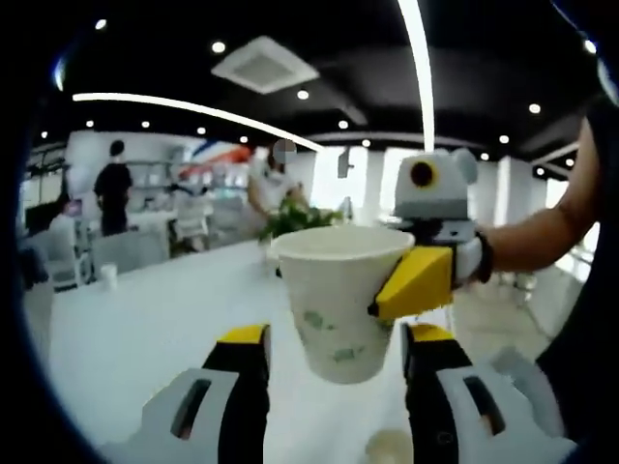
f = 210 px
(1) Less than 1 foot from the camera: is that where the green plant at <294, 217> is?
Solution: nope
(2) I want to know how far the white paper cup at <340, 299> is from the green plant at <294, 217>. Measure in feet. Roughly is fine.
Solution: ~2 feet
(3) Find the depth of the point at <389, 141>. Measure in feet. Roughly is fine.
Solution: ~17 feet
(4) Could you estimate how far the point at <363, 73> is from the camera? Measure in feet. Roughly is fine.
Solution: ~7 feet
(5) is the point at <234, 92> nearer to camera compared to the white paper cup at <340, 299>
Solution: nope
(6) What's the depth to the point at <373, 110>? Measure in feet. Roughly is fine.
Solution: ~11 feet
(7) Is the point at <294, 367> more remote from the camera than the point at <372, 124>?
Solution: nope
